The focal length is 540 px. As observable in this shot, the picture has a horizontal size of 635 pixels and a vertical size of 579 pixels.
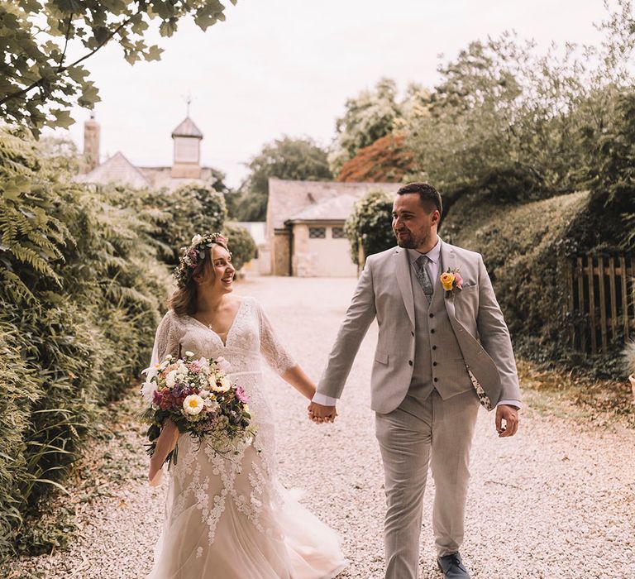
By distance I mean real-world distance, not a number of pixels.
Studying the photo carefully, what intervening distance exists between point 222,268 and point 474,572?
2374mm

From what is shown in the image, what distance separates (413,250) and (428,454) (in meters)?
1.16

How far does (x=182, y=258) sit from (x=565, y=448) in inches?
169

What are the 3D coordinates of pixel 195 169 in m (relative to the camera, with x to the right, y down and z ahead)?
(-8.89, -8.77, 39.09)

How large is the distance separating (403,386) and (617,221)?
650 centimetres

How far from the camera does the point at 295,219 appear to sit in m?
32.9

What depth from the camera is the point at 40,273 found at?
4766 millimetres

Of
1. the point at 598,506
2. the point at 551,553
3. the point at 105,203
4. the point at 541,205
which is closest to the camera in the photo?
the point at 551,553

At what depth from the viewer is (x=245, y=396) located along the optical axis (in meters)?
2.92

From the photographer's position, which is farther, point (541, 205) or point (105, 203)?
point (541, 205)

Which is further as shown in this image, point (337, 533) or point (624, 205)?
point (624, 205)

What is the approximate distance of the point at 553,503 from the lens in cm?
416

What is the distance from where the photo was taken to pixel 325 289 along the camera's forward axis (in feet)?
73.7

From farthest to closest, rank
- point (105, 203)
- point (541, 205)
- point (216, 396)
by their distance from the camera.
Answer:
point (541, 205) > point (105, 203) > point (216, 396)

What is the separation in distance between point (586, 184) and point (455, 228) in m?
4.90

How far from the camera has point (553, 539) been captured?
359cm

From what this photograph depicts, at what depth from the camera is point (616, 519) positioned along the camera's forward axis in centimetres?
387

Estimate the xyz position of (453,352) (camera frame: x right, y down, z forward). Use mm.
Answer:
(748, 348, 2949)

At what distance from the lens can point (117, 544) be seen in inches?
143

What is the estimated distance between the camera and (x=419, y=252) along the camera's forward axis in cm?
316

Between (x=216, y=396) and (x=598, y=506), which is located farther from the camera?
(x=598, y=506)

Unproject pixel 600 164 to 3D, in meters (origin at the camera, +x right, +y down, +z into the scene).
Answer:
(3.95, -1.75, 7.49)

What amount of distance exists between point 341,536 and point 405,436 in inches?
49.0
